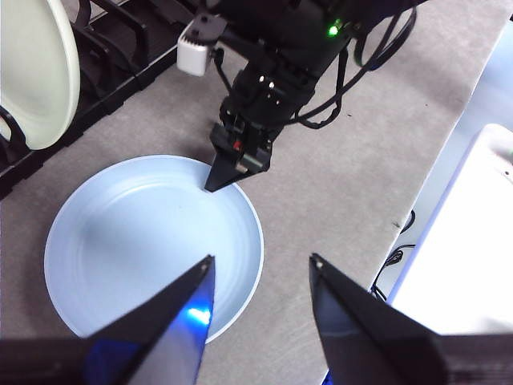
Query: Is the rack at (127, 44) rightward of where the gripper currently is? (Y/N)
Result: N
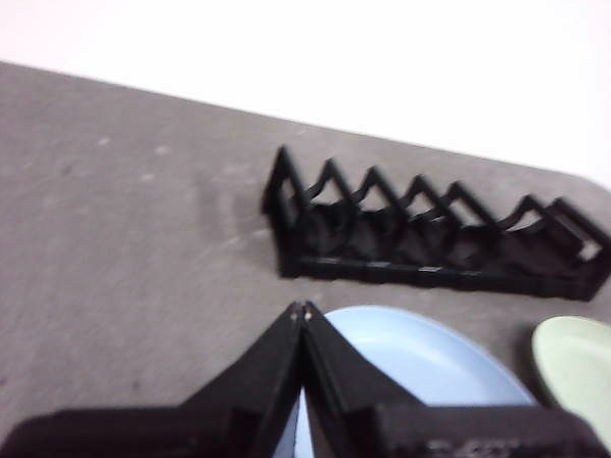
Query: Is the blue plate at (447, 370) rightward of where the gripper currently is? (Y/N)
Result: Y
